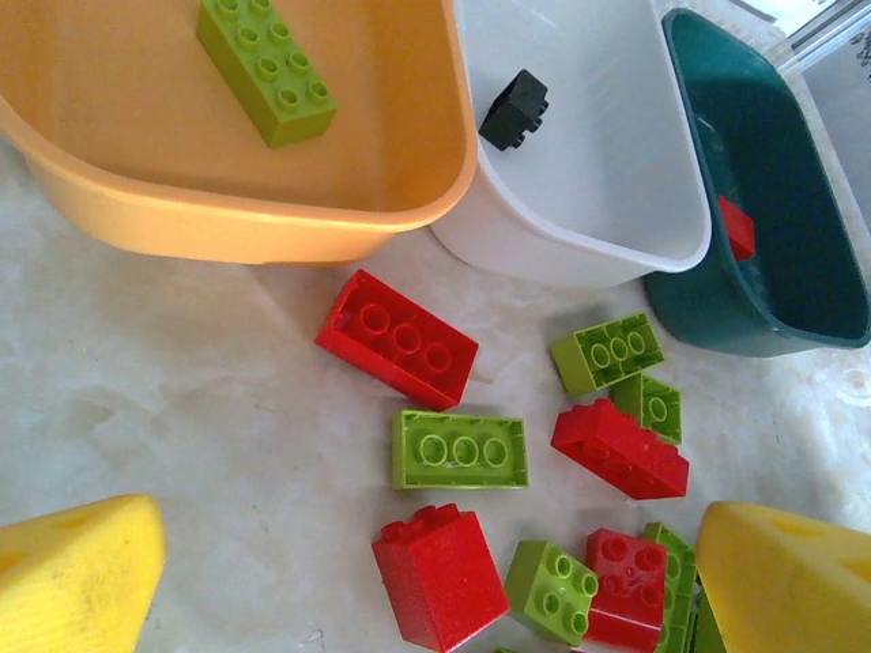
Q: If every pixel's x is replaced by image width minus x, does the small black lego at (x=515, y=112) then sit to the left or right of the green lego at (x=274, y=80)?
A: left
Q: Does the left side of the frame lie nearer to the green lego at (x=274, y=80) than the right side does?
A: yes
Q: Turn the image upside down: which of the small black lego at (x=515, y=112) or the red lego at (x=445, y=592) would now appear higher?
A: the red lego
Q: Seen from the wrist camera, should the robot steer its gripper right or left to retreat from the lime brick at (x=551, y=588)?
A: left
